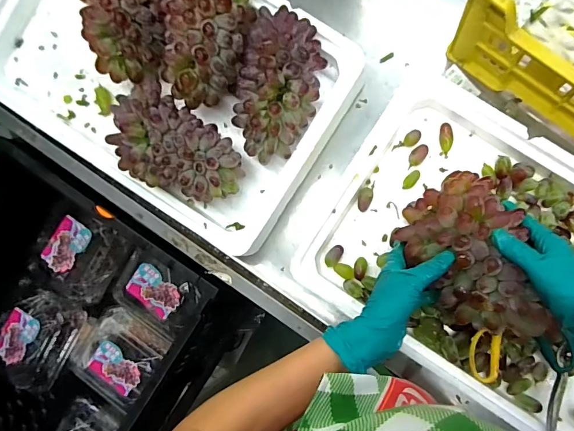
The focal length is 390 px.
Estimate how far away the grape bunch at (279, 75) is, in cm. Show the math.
Endpoints: (296, 14), (260, 163)
Actual size ≈ 18.2 cm
Apparent size = √((296 − 260)² + (163 − 14)²) = 153 px
Distance from the camera = focal length × actual size / apparent size = 390 × 18.2 / 153 = 46.4 cm
